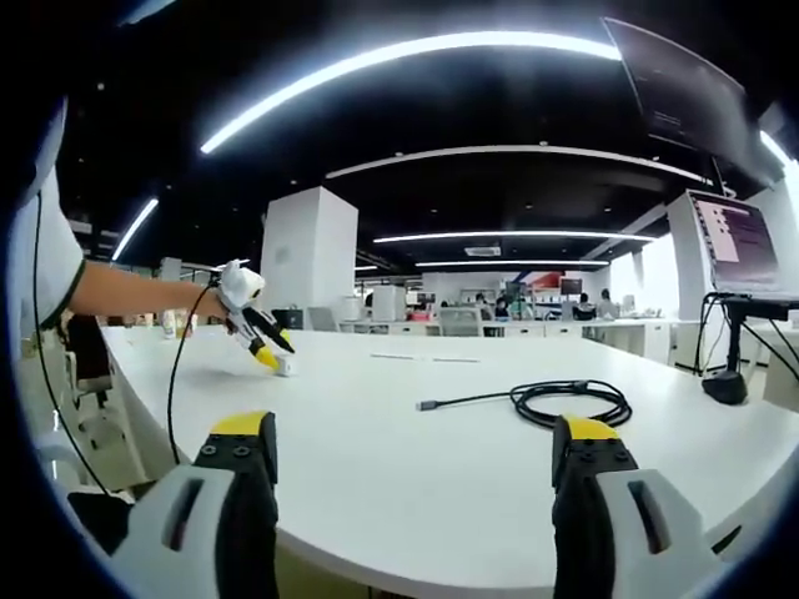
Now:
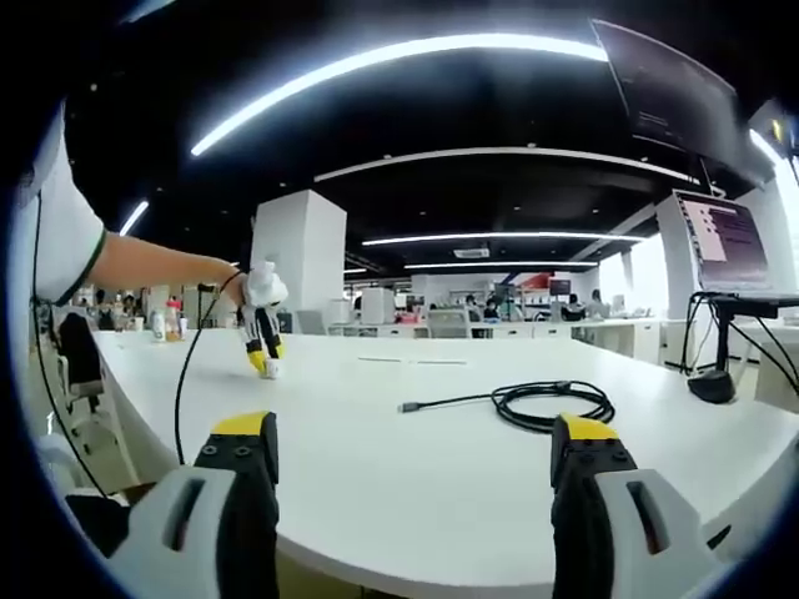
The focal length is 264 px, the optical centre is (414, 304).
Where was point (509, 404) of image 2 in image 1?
[528, 403]
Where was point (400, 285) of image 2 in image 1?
[411, 282]
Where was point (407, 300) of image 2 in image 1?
[418, 297]
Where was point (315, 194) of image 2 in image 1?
[326, 191]
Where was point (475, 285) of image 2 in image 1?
[486, 283]
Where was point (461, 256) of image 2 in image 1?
[472, 254]
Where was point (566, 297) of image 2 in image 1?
[577, 296]
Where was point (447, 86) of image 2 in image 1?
[457, 84]
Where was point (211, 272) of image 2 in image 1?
moved
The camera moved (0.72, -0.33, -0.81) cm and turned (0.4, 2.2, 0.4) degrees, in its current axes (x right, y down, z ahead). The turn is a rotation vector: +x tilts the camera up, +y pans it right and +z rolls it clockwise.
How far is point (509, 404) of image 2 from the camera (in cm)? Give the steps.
Same point in image 1: (528, 403)
Lens distortion: too large to triangulate
Depth by eye ≈ 32.5 cm
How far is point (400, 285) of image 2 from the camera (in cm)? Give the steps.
Same point in image 1: (411, 282)
Lens distortion: small
Corrected for the turn = (411, 282) rotated by (-0.4, -2.2, -0.4) degrees = (401, 284)
Disparity in x = 401 - 400 = 1 px, too small to triangulate
Depth by eye ≈ 576.4 cm
